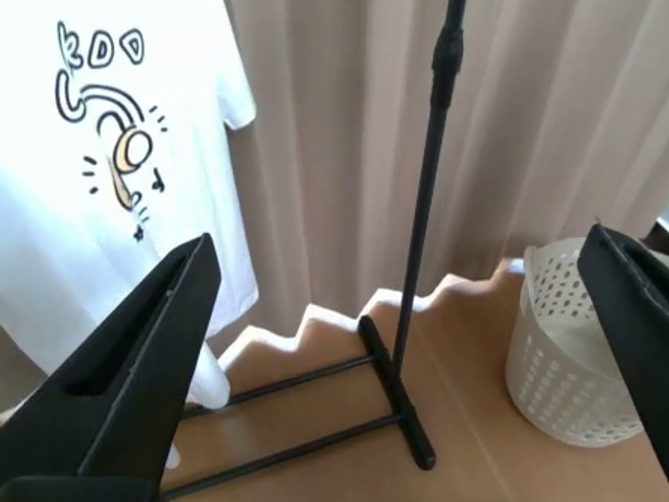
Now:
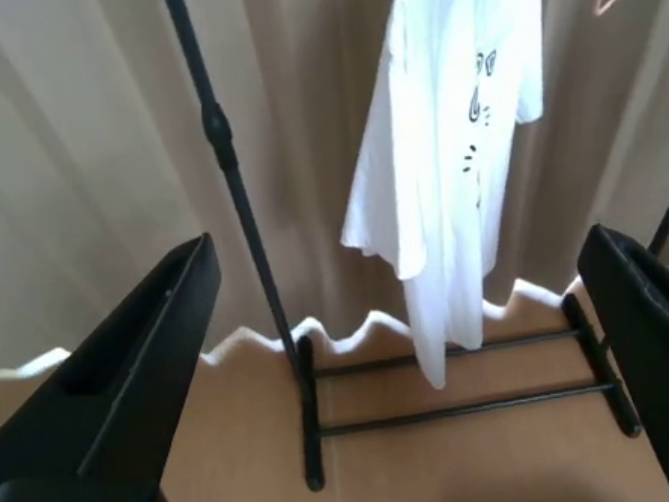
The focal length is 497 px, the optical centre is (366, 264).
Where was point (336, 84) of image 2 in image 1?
out of view
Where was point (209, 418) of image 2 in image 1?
out of view
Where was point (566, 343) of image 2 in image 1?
[363, 371]
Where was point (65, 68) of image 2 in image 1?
out of view
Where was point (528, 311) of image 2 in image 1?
[322, 340]
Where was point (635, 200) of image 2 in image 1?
[411, 212]
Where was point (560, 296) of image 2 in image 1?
[355, 320]
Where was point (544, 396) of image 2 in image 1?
[337, 436]
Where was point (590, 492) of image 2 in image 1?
out of view
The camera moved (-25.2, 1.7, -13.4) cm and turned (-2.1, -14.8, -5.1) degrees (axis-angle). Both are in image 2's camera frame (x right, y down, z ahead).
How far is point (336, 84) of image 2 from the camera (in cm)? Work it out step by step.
In image 1: out of view, so can't triangulate
Depth ≈ 83.0 cm
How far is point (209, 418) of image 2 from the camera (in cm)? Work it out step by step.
In image 1: out of view, so can't triangulate
Depth ≈ 126.4 cm
